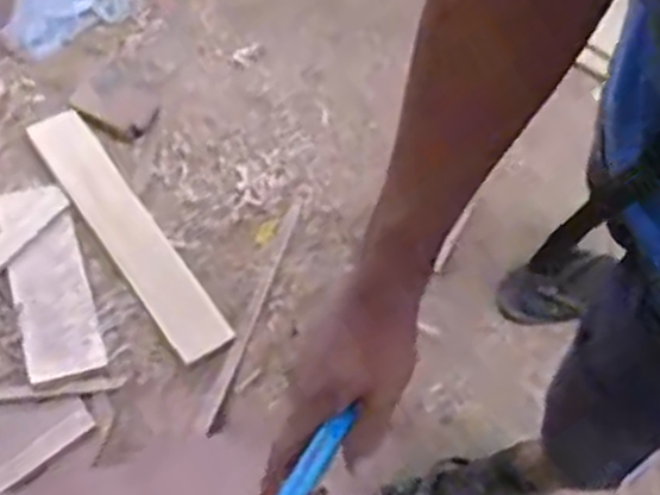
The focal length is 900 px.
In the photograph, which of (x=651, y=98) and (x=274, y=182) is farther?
(x=274, y=182)

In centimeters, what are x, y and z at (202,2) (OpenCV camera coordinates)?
(-24.0, -46.3, 169.6)

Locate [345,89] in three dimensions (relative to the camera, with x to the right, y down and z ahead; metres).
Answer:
(0.029, -0.286, 1.619)

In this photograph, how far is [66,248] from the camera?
4.794 feet

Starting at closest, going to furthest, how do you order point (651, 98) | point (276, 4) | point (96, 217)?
point (651, 98) < point (96, 217) < point (276, 4)

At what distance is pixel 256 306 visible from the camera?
1.47 m

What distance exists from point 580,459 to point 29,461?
781 mm

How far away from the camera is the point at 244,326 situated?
1.45m

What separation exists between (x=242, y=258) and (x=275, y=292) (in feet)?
0.27

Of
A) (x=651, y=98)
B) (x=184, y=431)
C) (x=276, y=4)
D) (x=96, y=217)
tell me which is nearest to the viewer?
(x=651, y=98)

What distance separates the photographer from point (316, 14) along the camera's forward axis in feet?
5.56

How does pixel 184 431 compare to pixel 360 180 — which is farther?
pixel 360 180

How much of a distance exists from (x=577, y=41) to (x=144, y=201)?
1.12m

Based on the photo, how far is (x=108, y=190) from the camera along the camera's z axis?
152.6 centimetres

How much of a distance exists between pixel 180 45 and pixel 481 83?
121.3 centimetres

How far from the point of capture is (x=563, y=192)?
1.42m

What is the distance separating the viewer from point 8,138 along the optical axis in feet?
5.08

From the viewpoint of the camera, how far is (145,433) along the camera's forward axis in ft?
4.35

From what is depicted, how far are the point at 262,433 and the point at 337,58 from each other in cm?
71.1

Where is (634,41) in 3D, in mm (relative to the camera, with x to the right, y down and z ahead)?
(231, -157, 669)

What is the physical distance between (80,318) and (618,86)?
0.98 m

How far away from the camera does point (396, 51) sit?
1.66m

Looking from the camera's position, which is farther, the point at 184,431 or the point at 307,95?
the point at 307,95
